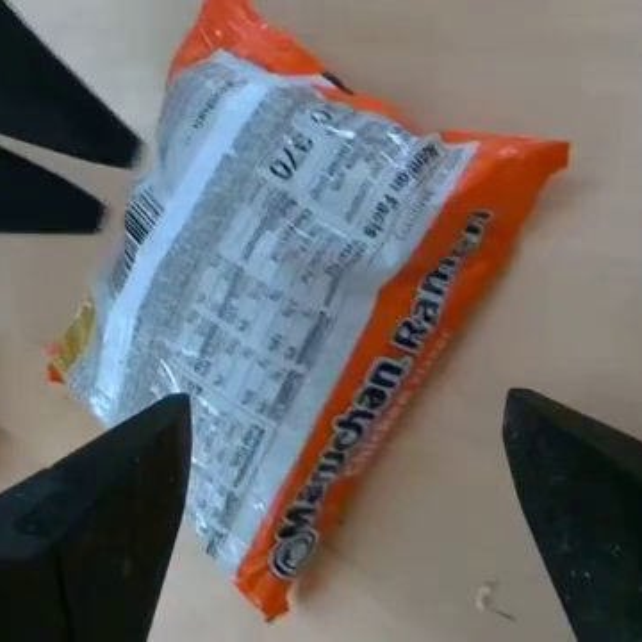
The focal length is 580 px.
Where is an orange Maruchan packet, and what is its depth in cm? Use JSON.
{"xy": [325, 220], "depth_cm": 13.2}
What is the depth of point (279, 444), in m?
0.14
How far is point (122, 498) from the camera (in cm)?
6.9
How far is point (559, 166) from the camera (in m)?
0.13
